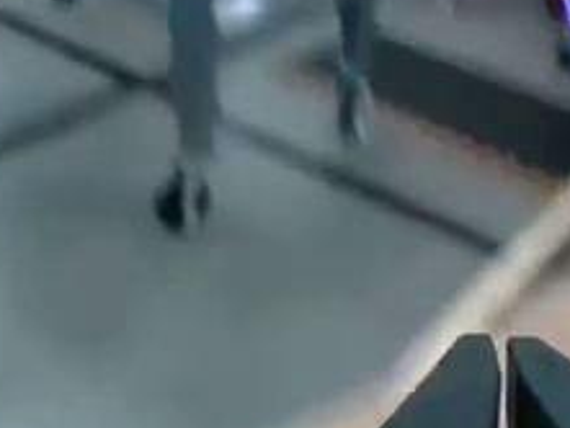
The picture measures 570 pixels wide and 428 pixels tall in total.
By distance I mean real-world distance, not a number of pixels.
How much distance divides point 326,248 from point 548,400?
1697 mm

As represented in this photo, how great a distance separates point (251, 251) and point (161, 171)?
36.1cm

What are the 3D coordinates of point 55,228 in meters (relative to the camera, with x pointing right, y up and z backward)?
(-0.462, -0.030, -1.817)

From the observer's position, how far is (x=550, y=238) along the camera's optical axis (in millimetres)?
578

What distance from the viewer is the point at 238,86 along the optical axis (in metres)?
2.336

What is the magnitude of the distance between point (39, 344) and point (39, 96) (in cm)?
90.2

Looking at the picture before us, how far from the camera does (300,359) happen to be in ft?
4.978

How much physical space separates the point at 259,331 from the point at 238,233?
296mm

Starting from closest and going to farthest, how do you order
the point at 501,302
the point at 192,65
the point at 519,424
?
the point at 519,424, the point at 501,302, the point at 192,65

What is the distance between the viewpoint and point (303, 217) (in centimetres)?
185.8

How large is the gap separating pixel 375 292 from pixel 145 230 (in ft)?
1.653

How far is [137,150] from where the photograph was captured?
2065mm

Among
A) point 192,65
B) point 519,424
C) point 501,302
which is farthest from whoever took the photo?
point 192,65

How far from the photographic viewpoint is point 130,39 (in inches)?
100.05

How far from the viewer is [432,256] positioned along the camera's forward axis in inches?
69.38

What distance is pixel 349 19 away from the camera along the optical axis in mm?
2072

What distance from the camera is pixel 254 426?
1399 millimetres

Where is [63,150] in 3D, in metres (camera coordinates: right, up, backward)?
(-0.505, 0.147, -2.056)

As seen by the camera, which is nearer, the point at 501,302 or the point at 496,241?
the point at 501,302

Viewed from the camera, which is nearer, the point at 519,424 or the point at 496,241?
the point at 519,424

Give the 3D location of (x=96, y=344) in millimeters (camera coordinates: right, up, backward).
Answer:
(-325, -231, -1548)

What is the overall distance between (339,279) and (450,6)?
5.047 feet
